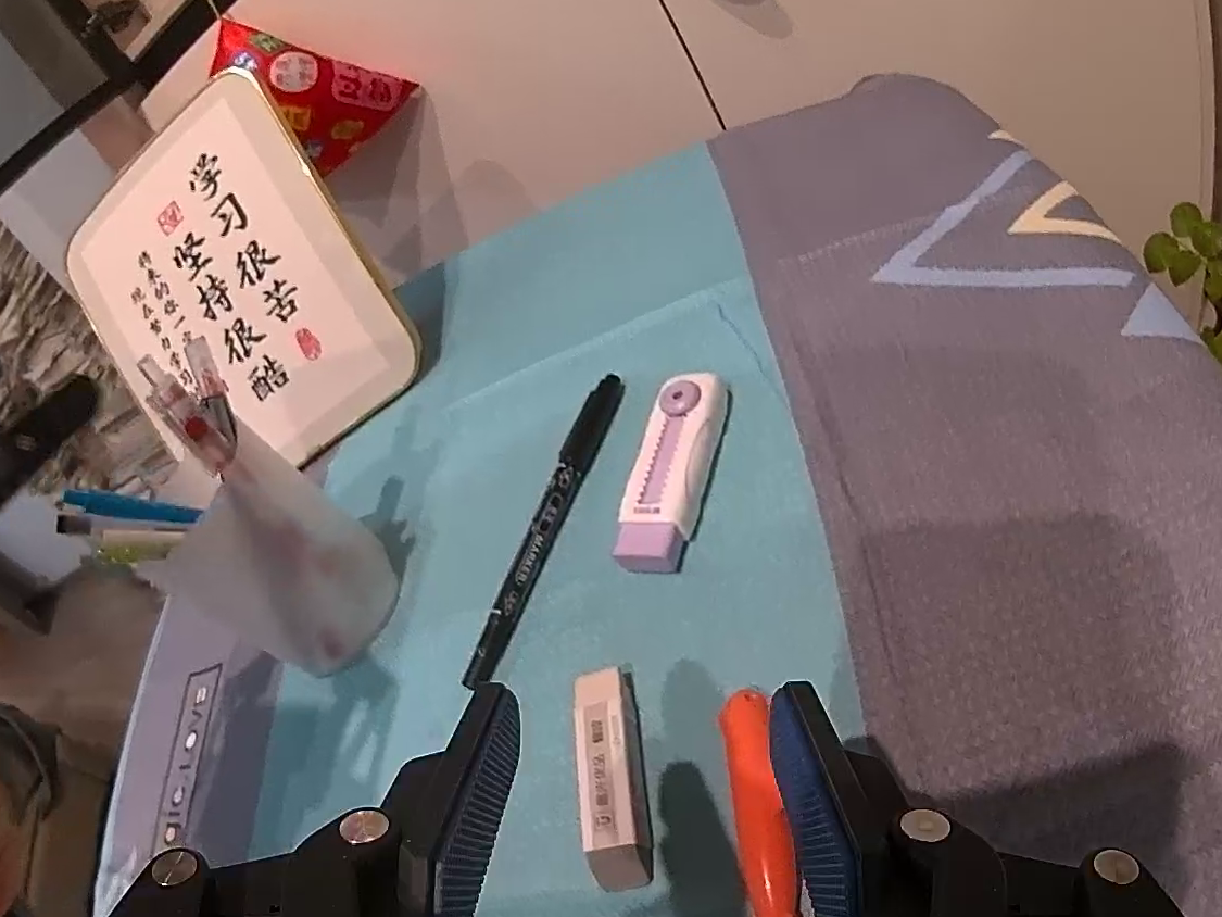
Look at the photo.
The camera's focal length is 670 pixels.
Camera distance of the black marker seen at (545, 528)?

Looking through the camera, the black marker seen at (545, 528) is about 24.7cm away.

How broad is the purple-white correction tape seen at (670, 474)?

The width of the purple-white correction tape seen at (670, 474) is 2.6cm.

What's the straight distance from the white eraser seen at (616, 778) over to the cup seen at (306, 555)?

The vector from the white eraser seen at (616, 778) to the cup seen at (306, 555) has a length of 14.8cm.

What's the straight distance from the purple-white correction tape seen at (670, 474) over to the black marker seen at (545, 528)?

The vector from the purple-white correction tape seen at (670, 474) to the black marker seen at (545, 528) has a length of 5.5cm.

